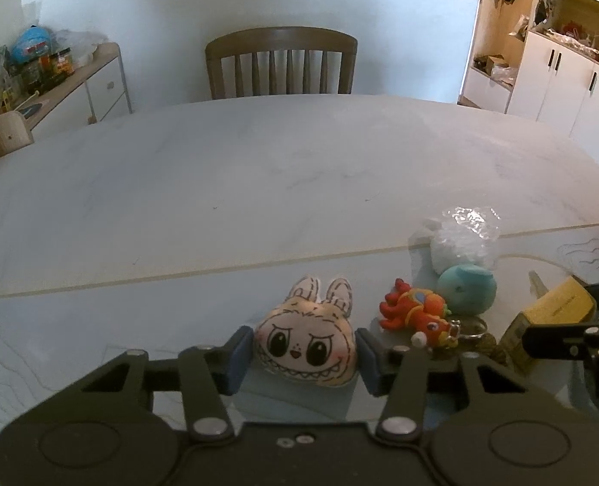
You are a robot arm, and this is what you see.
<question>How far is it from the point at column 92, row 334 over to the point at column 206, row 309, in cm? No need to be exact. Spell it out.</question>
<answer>six centimetres</answer>
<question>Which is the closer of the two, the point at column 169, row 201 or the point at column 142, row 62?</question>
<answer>the point at column 169, row 201</answer>
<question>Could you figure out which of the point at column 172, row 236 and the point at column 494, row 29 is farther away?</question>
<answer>the point at column 494, row 29</answer>
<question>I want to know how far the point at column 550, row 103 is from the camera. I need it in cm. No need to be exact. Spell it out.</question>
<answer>one hundred thirty-eight centimetres</answer>
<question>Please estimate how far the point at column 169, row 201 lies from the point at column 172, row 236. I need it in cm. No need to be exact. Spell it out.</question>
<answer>four centimetres</answer>
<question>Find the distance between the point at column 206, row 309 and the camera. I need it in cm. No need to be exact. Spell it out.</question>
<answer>fifteen centimetres</answer>
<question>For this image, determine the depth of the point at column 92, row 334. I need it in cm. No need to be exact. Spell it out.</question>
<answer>twelve centimetres</answer>
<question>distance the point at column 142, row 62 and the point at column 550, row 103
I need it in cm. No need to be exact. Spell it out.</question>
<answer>two hundred eighteen centimetres</answer>
